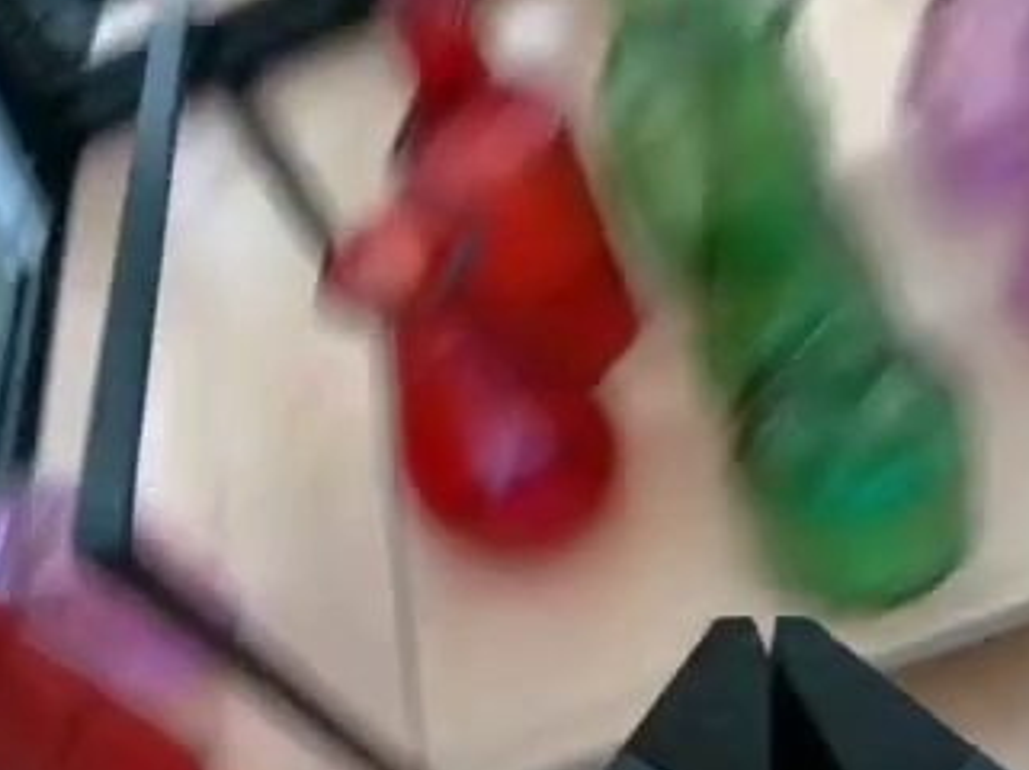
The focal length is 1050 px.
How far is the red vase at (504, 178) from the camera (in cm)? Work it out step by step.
Physical size ≈ 4.2 cm
Edge pixels: (442, 209), (571, 145)
Size in the image = √((571 - 442)² + (209 - 145)²) = 144 px
Distance from the camera = focal length × physical size / size in the image = 1050 × 4.2 / 144 = 30.6 cm
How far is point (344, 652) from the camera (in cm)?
36.9
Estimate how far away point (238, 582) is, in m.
0.40
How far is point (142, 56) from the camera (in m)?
0.65
